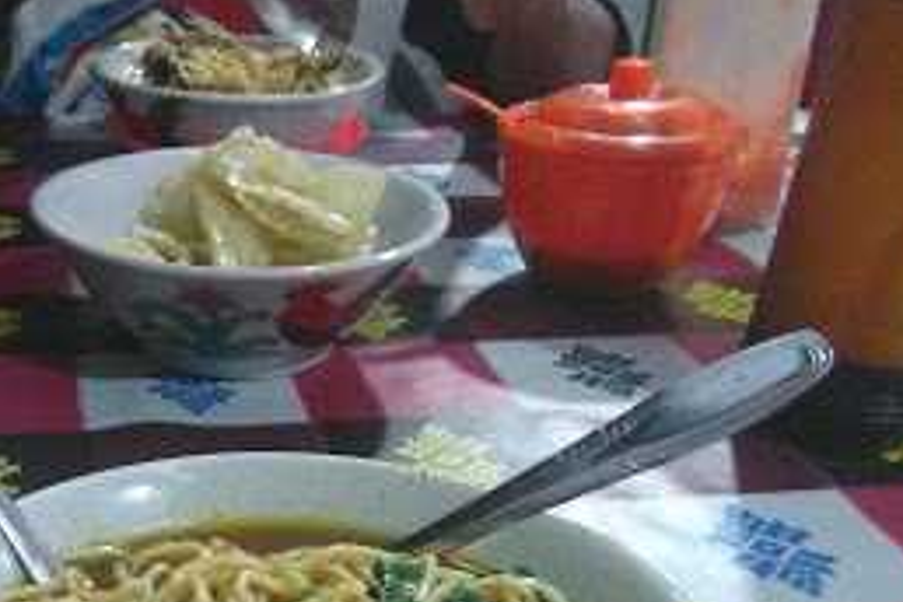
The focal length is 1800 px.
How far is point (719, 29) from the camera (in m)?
0.67
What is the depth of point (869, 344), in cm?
52.7
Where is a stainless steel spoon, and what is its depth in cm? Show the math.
Pixel: (645, 435)
Edge pixels: (397, 547), (831, 348)
Apparent size = √((831 − 397)² + (547 − 348)²) = 477 px
Real size ≈ 10.3 cm
Distance = focal length × real size / apparent size = 1800 × 10.3 / 477 = 38.9 cm
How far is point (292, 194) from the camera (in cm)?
58.0
